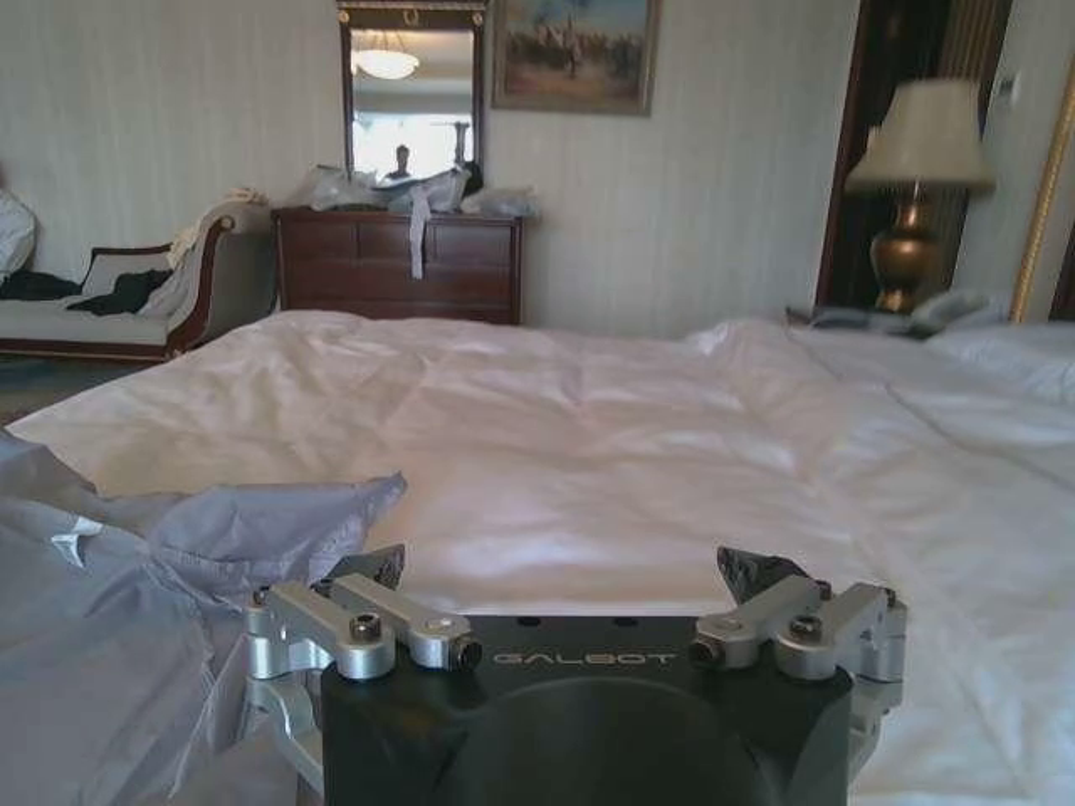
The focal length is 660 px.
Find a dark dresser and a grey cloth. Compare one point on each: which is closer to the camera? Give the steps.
Dark dresser: at (345, 261), depth ≈ 311.2 cm
Grey cloth: at (121, 647), depth ≈ 43.2 cm
Comparison: 43.2 < 311.2
Closer: grey cloth
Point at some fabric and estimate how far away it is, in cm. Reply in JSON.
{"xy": [580, 469], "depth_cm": 76.8}
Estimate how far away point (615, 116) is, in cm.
334.5
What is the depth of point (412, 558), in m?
0.586
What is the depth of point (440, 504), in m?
0.679
